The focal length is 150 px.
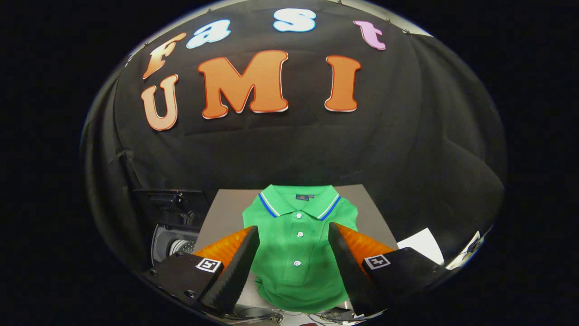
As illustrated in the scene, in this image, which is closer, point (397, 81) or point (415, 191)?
point (397, 81)

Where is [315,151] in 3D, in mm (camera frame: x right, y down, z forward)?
(117, -80, 761)

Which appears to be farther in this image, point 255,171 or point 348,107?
point 255,171

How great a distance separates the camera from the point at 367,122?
688mm

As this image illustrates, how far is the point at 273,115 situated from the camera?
2.053 ft

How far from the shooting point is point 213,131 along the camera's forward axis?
623 mm

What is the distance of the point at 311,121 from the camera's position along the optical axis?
663mm

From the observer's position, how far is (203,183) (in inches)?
30.89

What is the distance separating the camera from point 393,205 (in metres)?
1.019

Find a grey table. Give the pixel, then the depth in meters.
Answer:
[226,213], 0.283 meters

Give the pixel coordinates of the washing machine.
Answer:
[174, 235]

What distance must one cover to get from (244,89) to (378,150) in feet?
2.759

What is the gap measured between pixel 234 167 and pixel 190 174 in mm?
328

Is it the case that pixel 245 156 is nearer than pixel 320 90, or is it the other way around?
pixel 320 90

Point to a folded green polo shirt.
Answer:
(298, 226)

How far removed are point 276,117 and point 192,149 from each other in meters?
0.499

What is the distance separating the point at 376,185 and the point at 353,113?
658 mm

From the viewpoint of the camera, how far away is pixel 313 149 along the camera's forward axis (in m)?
0.750

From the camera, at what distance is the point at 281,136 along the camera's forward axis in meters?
0.691

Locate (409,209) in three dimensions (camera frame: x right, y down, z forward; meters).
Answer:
(0.967, 0.424, 0.870)
